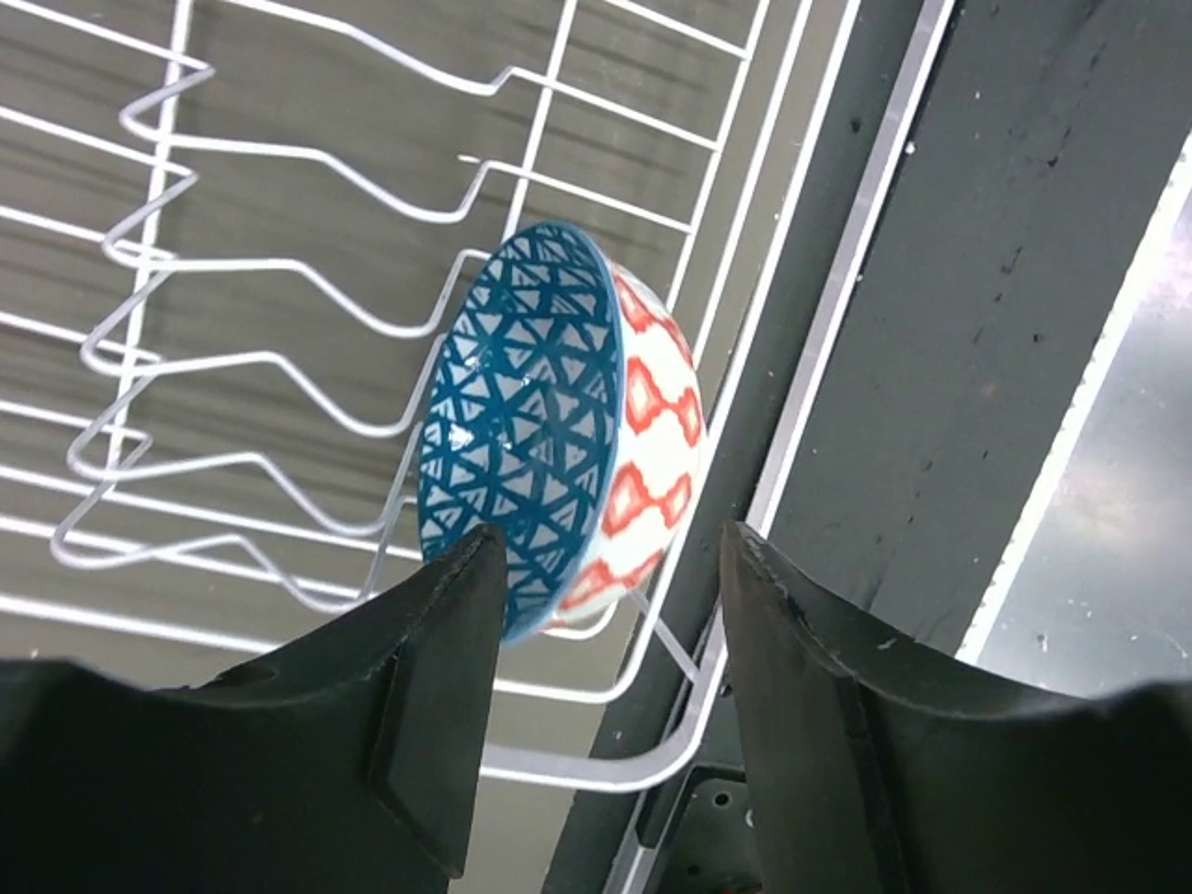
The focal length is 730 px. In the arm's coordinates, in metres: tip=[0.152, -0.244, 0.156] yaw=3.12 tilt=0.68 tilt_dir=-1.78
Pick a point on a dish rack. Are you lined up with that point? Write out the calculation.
Dish rack: at (108, 451)
Spot straight below the gripper: (602, 524)
Error right in the image ~ -0.165 m
Error up in the image ~ -0.003 m
Image right, in the arm's axes = (cos(yaw), sin(yaw)) = (cos(3.12), sin(3.12)) = (-1.000, 0.022)
Image up, in the arm's axes = (-sin(yaw), cos(yaw)) = (-0.022, -1.000)
Move = error right * image right + error up * image up = -0.165 * (-1.000, 0.022) + (-0.003) * (-0.022, -1.000) = (0.165, -0.001) m
Goal = tip + move = (0.152, -0.244) + (0.165, -0.001) = (0.317, -0.245) m
Distance to move = sqrt(0.165**2 + (-0.001)**2) = 0.165 m
Lined up (within 0.02 m)? 0.165 >= 0.02, so no
